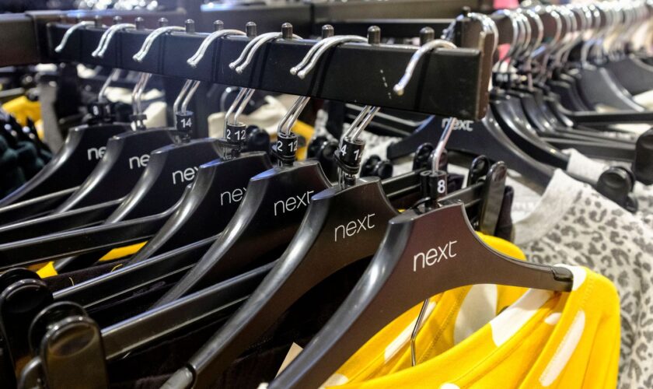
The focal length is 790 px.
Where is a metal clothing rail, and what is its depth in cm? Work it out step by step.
Pixel: (277, 57)
Opposite edges: (50, 44), (486, 88)
Size in pixels = √((486 - 50)² + (88 - 44)²) = 438 px
Actual size ≈ 39.6 cm
Distance from the camera = focal length · actual size / size in pixels = 790 · 39.6 / 438 = 71.4 cm
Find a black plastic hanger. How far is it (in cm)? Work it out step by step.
Pixel: (211, 187)
Opposite edges: (138, 261), (243, 33)
Size in pixels = √((243 - 138)² + (261 - 33)²) = 251 px
Actual size ≈ 26.1 cm
Distance from the camera = focal length · actual size / size in pixels = 790 · 26.1 / 251 = 82.1 cm
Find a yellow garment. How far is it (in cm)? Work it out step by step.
Pixel: (437, 311)
Opposite edges: (325, 384), (525, 258)
Size in pixels = √((525 - 325)² + (384 - 258)²) = 236 px
Actual size ≈ 25.7 cm
Distance from the camera = focal length · actual size / size in pixels = 790 · 25.7 / 236 = 86.0 cm
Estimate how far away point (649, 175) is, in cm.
97.9
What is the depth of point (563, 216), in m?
0.980
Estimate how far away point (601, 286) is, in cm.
81.5
